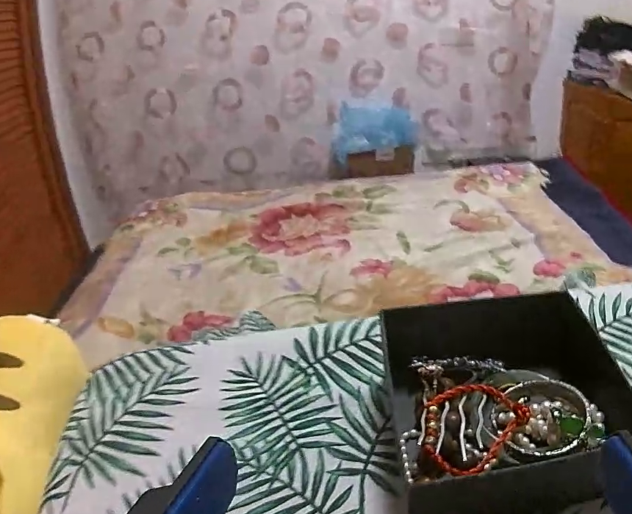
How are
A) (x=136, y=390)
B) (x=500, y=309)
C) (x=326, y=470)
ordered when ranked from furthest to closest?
1. (x=136, y=390)
2. (x=500, y=309)
3. (x=326, y=470)

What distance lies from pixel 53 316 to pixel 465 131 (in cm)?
187.5

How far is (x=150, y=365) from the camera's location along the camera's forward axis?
1.162 feet

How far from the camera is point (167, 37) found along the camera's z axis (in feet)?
5.922

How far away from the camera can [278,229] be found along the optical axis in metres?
1.210

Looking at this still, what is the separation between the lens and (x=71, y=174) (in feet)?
6.568

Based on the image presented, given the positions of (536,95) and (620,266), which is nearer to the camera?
(620,266)

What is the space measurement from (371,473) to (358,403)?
56 millimetres

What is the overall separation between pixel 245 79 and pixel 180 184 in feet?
1.902

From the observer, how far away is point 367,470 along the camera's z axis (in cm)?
24.1

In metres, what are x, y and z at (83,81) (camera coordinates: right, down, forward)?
(-1.148, -0.846, 1.846)

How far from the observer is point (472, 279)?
34.39 inches

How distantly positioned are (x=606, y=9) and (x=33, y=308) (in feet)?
8.619

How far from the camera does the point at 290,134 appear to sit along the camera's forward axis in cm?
205.9

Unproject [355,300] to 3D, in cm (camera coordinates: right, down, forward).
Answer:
(7.5, 8.3, 86.2)

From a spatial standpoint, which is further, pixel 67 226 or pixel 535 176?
pixel 535 176

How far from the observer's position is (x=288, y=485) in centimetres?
24.1

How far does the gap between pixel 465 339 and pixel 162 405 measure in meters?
0.224

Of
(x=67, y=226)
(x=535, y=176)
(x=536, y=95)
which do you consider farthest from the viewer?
(x=536, y=95)

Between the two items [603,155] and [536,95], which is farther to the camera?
[536,95]

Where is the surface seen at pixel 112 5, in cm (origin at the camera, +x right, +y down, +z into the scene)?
(-99.4, -115.3, 170.0)

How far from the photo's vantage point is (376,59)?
6.343ft

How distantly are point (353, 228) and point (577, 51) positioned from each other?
1667mm
